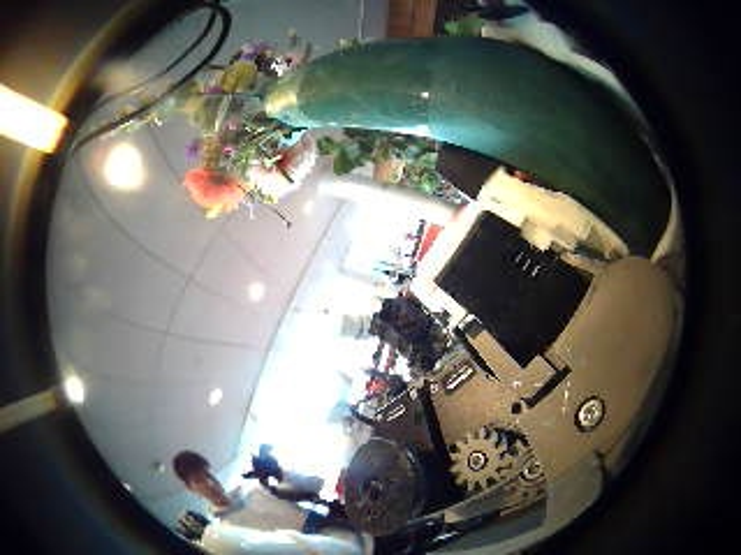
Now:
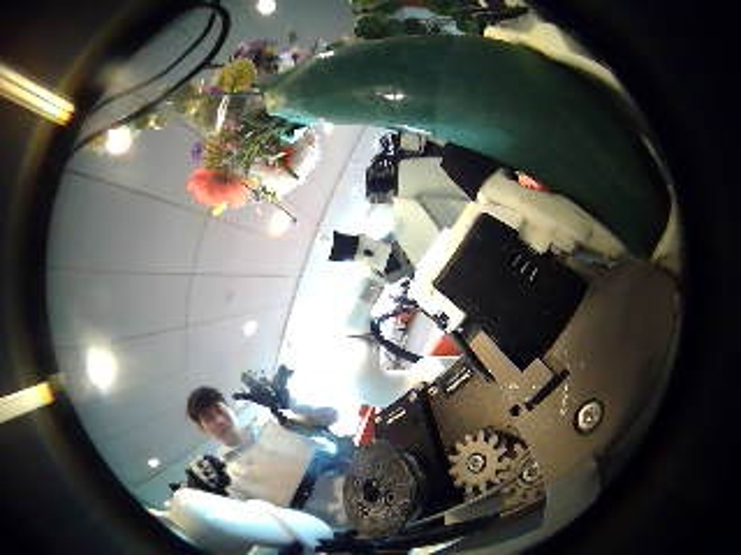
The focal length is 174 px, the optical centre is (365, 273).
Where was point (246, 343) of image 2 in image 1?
[209, 412]
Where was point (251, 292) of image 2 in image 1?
[219, 361]
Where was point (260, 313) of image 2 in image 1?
[226, 383]
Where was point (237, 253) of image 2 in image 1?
[210, 320]
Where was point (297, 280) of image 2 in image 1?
[265, 352]
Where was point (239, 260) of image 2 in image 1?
[211, 327]
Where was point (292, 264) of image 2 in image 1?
[262, 336]
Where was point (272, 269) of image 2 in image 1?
[241, 339]
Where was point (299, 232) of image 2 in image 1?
[271, 304]
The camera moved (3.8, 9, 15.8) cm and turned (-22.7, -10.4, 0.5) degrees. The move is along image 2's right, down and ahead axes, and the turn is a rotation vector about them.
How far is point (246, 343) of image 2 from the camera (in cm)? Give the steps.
Match in image 1: (209, 412)
Lens distortion: too large to triangulate
Depth ≈ 215.1 cm
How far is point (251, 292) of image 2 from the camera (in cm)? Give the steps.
Match in image 1: (219, 361)
Lens distortion: too large to triangulate
Depth ≈ 201.9 cm
